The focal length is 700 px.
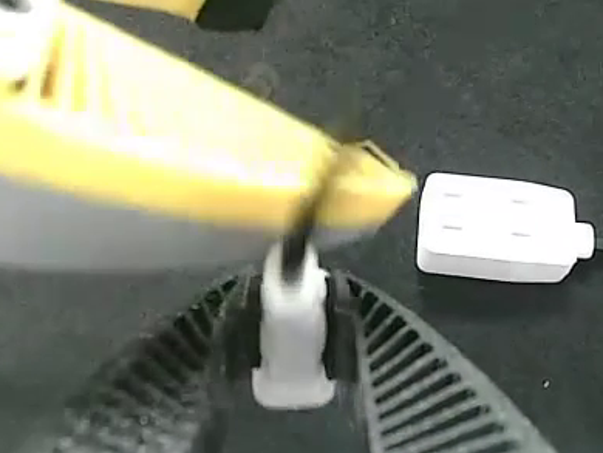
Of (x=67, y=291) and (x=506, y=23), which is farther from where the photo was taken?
(x=506, y=23)

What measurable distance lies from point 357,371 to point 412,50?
7.59 inches

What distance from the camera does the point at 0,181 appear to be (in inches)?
2.99

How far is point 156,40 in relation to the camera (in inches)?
11.15

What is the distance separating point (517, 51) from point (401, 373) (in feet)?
0.660

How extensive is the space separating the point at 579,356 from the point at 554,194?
0.055 metres

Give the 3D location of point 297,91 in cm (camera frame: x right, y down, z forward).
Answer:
(-0.2, -5.2, 26.7)

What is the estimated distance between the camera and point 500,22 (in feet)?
0.898

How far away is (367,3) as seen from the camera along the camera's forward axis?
283mm

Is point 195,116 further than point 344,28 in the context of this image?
No

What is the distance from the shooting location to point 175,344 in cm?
10.7

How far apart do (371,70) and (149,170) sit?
202 millimetres

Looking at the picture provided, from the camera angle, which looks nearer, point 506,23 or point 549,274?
point 549,274

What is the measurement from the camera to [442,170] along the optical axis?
0.248 meters

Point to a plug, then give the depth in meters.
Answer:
(292,347), 0.120 meters

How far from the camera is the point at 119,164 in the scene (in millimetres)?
77

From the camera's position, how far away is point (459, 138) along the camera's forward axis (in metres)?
0.253

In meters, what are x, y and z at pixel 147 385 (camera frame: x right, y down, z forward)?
(-0.021, 0.021, 0.098)
